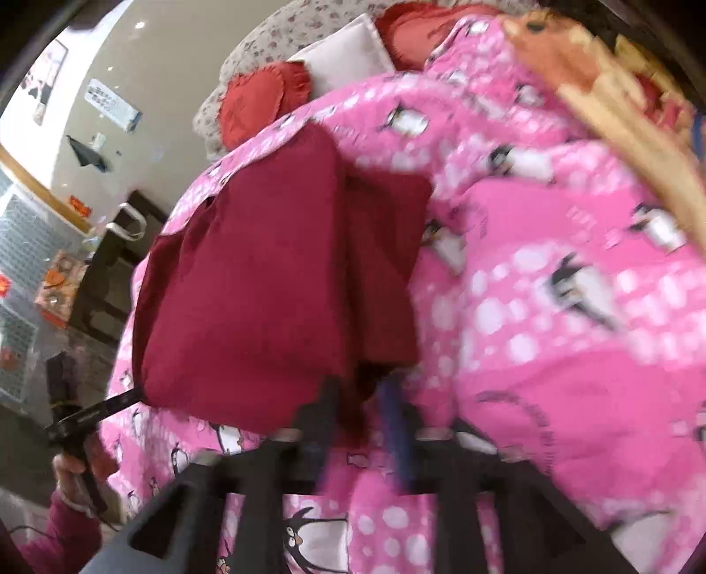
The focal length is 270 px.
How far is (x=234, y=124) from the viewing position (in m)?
0.614

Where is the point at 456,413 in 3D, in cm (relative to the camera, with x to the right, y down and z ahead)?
(5.1, 5.1, 12.3)

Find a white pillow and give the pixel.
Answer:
[344, 62]

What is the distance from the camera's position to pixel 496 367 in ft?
0.370

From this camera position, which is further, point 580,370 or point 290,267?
point 290,267

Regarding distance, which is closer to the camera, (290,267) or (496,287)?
(496,287)

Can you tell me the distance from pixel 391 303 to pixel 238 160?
43.4cm

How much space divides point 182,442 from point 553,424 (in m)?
0.313

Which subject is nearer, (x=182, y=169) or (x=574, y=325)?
(x=574, y=325)

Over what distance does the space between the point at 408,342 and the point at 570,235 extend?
12.3 cm

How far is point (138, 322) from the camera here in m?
0.295

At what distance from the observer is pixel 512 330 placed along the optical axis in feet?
0.373

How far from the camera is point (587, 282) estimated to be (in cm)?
9.9

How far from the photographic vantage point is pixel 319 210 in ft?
0.521

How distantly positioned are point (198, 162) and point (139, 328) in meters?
1.426

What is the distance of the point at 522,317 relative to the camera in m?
0.113

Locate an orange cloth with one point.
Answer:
(618,106)

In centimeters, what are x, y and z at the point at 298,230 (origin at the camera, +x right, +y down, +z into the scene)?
(-3.5, -5.1, 16.2)

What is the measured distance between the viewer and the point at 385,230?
0.523ft
